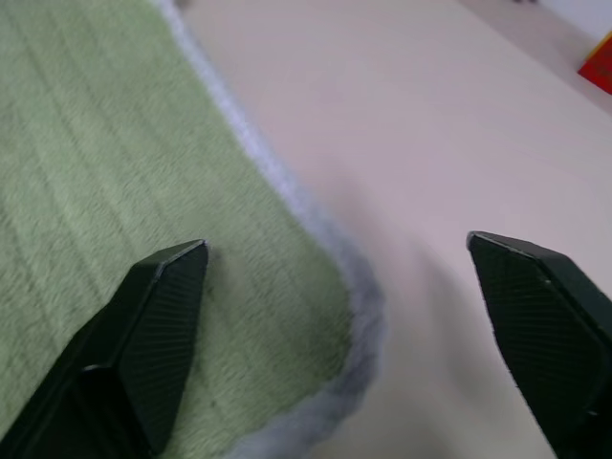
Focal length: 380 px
For this image, is the surface at <287, 364> less than 21 cm away from the camera? Reply YES or NO.
=> YES
How far is the surface at <516, 375> from me, looking through this camera in centimetres? Just the number.
=> 7.8
In this image, is the surface at <89, 66> over 20 cm away from the camera? Reply YES or NO.
=> NO
Compared with the surface at <256, 312>, is the surface at <44, 78> farther from the camera? Reply YES or NO.
=> YES
Quick one: the surface at <539, 419> or the surface at <68, 317>, which is farther out from the camera?
=> surface at <68, 317>
How much is the distance from the surface at <516, 375> to the surface at <89, 66> in centimetres? Just the number.
=> 17.3
What is the direct line distance between the surface at <287, 364> and the surface at <539, 419> in centimetres? Just the number.
=> 5.7
